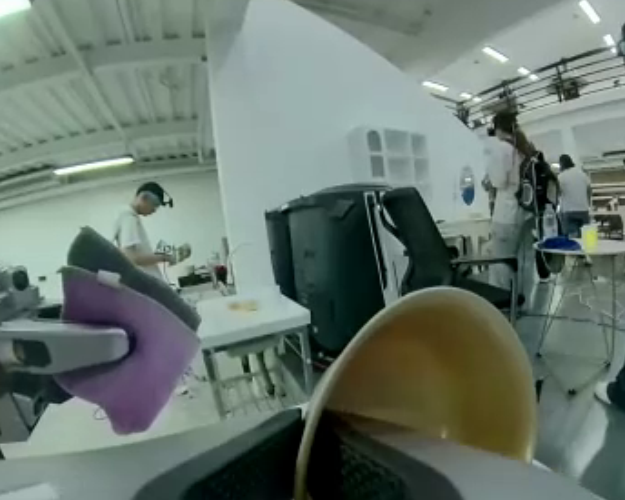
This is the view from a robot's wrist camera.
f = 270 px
| farther target (the surface at (396, 151), the surface at (507, 144)) | surface at (396, 151) |
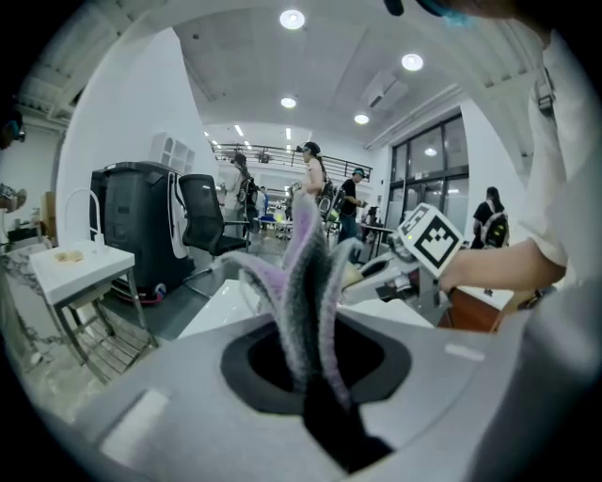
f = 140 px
| farther target (the surface at (293, 133), the surface at (222, 246)) | surface at (293, 133) |
